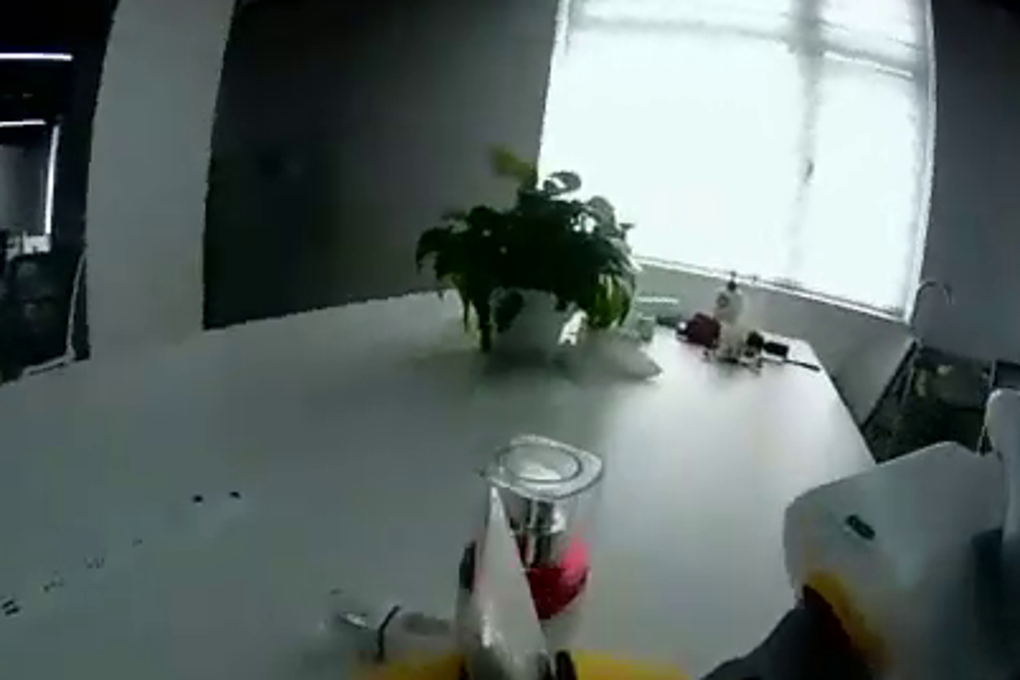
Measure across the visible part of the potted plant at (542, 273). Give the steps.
Physical size ≈ 31.3 cm
Endpoints: (470, 209), (604, 327)
Apparent size = √((604 − 470)² + (327 − 209)²) = 179 px
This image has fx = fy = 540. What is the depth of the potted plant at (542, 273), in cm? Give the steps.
Distance = focal length × physical size ÷ apparent size = 540 × 31.3 ÷ 179 = 94.4 cm
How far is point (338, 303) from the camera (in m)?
2.887
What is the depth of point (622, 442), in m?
0.623
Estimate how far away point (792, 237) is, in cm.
200.8
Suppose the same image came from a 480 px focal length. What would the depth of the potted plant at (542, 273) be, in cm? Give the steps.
Distance = focal length × physical size ÷ apparent size = 480 × 31.3 ÷ 179 = 83.9 cm
